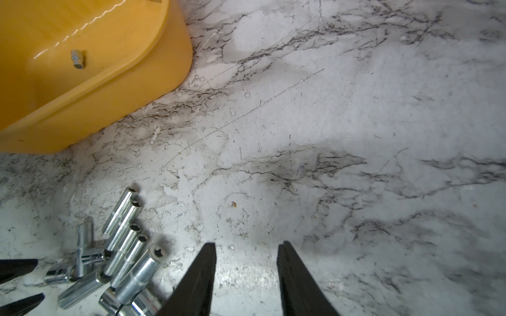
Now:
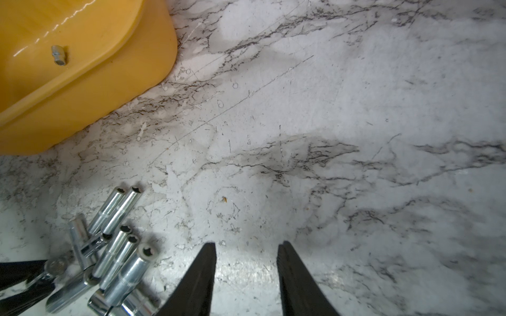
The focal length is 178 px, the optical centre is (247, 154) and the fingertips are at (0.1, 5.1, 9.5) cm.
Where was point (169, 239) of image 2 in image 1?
[178, 241]
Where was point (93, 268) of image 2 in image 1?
[104, 266]
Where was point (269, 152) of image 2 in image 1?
[279, 160]
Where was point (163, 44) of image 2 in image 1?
[180, 54]
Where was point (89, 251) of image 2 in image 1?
[101, 250]
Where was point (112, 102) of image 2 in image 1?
[128, 107]
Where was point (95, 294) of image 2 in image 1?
[106, 292]
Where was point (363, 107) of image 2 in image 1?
[371, 120]
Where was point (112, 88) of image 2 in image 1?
[130, 94]
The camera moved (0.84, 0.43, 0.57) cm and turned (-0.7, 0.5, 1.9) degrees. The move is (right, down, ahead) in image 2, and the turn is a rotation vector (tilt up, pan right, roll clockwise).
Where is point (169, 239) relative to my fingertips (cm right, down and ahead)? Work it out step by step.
Match in image 1: (178, 241)
Lens distortion: small
With the camera's turn undone = (178, 241) rotated by (0.7, -0.5, -1.9) degrees = (180, 241)
Parallax in x = 180 - 169 = 11 px
Pixels from centre = 180 - 247 = -67 px
Depth = (focal length · move right - pixels from centre · move ahead) / parallax = (178 · 0.84 - (-67) · 0.57) / 11 = (149.52 - (-38.19)) / 11 = 187.71 / 11 = 17.1 cm
Right of the camera ≈ -7.6 cm
Down from the camera ≈ 7.7 cm
Offset = (right, down, depth) - fingertips = (-7.6, 7.7, 17.1) - (0.1, 5.1, 9.5) = (-7.7, 2.6, 7.6) cm
Between the fingers? no
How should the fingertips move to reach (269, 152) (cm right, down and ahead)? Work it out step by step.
Match in image 1: (279, 160)
Lens distortion: small
With the camera's turn undone = (279, 160) rotated by (0.7, -0.5, -1.9) degrees = (278, 157)
Parallax in x = 278 - 269 = 9 px, too small to triangulate
Estimated depth ≈ 15.9 cm
Right of the camera = (x - centre x) · depth / focal length = (269 - 247) · 15.9 / 178 = 2.0 cm
Down from the camera = (y - centre y) · depth / focal length = (152 - 154) · 15.9 / 178 = -0.2 cm
Offset = (right, down, depth) - fingertips = (2.0, -0.2, 15.9) - (0.1, 5.1, 9.5) = (1.9, -5.3, 6.4) cm
Between the fingers? no
